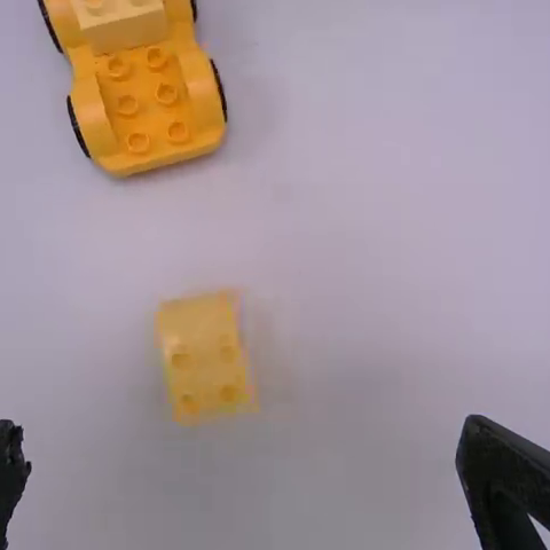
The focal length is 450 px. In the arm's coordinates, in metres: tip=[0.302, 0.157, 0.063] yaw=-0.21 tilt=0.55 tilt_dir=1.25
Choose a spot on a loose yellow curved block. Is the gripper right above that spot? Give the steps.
Loose yellow curved block: at (204, 356)
Going straight down, the gripper lands at: (228, 391)
Error right in the image ~ -0.009 m
Error up in the image ~ 0.012 m
Image right, in the arm's axes = (cos(yaw), sin(yaw)) = (cos(-0.21), sin(-0.21)) = (0.978, -0.208)
Image up, in the arm's axes = (-sin(yaw), cos(yaw)) = (0.208, 0.978)
Move = error right * image right + error up * image up = -0.009 * (0.978, -0.208) + 0.012 * (0.208, 0.978) = (-0.006, 0.014) m
Goal = tip + move = (0.302, 0.157) + (-0.006, 0.014) = (0.296, 0.171) m
Distance to move = sqrt((-0.006)**2 + 0.014**2) = 0.015 m
Lined up (within 0.02 m)? 0.015 < 0.02, so yes
